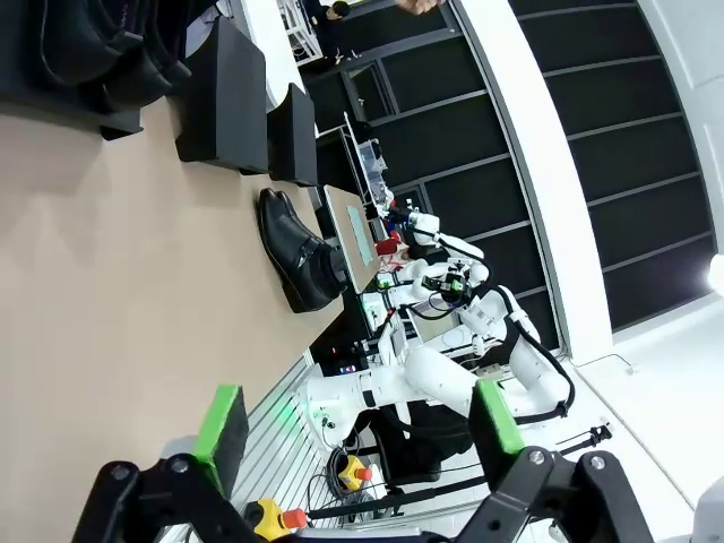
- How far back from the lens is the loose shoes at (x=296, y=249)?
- Roughly 0.81 meters.
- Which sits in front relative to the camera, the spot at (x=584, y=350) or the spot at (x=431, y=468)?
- The spot at (x=431, y=468).
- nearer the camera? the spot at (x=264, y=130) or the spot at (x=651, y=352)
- The spot at (x=264, y=130).
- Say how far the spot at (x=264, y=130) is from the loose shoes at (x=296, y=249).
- Roughly 0.24 meters.
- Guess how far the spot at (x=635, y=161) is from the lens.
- Roughly 3.86 meters.
